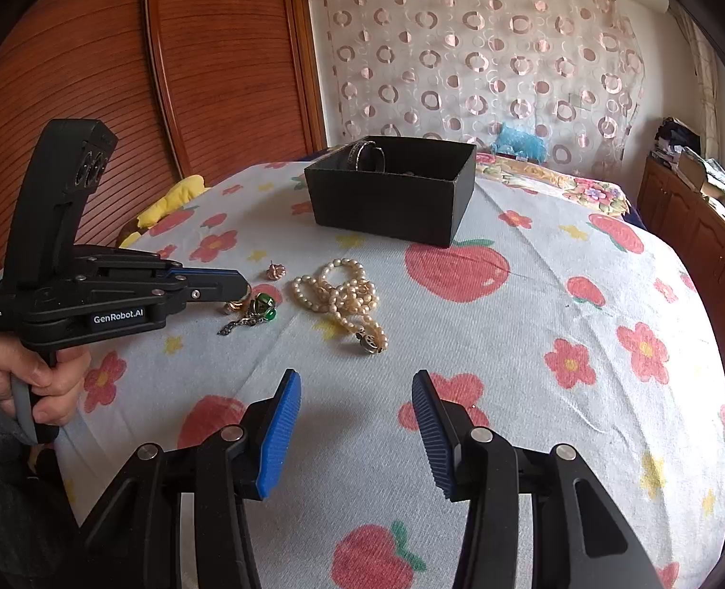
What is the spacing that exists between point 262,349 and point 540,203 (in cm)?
31.6

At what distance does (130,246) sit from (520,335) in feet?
1.506

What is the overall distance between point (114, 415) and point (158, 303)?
0.101 meters

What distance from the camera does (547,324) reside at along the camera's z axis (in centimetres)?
15.7

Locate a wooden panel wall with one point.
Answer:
(119,102)

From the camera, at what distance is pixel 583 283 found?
0.181 m

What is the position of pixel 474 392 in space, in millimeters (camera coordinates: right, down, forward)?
(56, 48, 133)

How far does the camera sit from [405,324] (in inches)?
6.72

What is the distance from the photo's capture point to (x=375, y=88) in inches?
70.59

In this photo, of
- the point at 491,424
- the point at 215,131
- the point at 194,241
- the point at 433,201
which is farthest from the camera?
the point at 215,131

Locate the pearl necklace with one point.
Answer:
(343,298)

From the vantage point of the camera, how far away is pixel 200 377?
15.3 centimetres

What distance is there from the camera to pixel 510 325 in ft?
0.527

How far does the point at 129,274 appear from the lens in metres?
0.151

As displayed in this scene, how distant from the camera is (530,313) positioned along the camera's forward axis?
165 millimetres

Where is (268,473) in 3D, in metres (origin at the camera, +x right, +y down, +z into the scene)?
(-0.025, 0.047, 0.065)

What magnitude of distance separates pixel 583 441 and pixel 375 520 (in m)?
0.106

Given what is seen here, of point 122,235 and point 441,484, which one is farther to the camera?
point 122,235

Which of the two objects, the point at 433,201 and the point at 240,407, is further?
the point at 433,201
